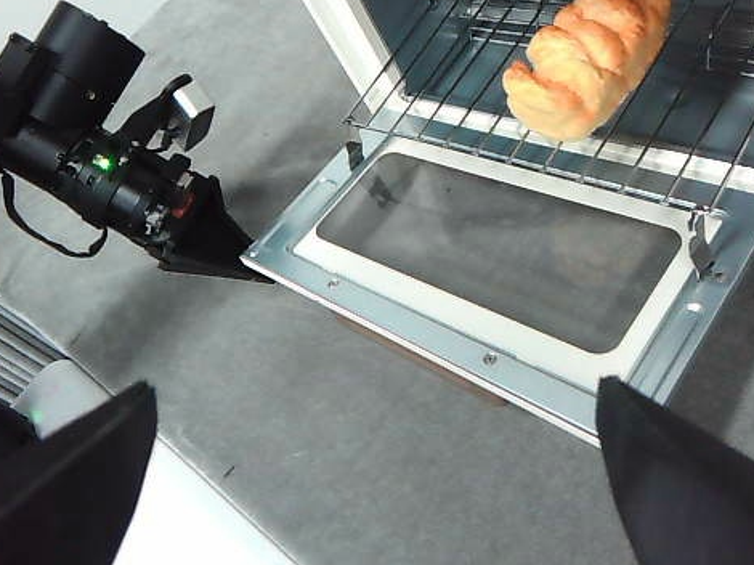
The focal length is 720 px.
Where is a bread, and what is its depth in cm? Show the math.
Position in the image: (604, 42)
Opposite edges: (555, 18), (634, 85)
Span in pixels = sqrt((634 - 555)^2 + (85 - 18)^2) = 104 px
Real span ≈ 5.7 cm
Distance = focal length * real span / span in pixels = 720 * 5.7 / 104 = 39.5 cm
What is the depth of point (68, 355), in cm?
60.6
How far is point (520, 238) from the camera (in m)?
0.482
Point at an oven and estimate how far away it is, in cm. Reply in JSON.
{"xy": [539, 267], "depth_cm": 46.3}
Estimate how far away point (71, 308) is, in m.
0.640
